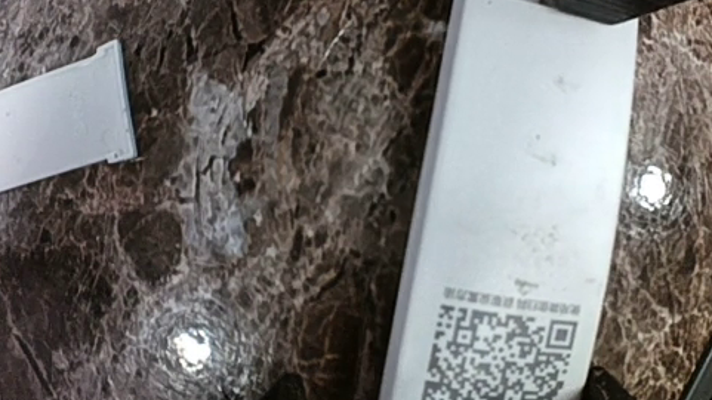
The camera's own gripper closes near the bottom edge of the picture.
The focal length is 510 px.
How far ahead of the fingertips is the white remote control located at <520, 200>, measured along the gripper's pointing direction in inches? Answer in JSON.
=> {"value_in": 0.4}
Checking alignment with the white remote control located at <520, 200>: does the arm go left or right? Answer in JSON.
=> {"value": "right"}
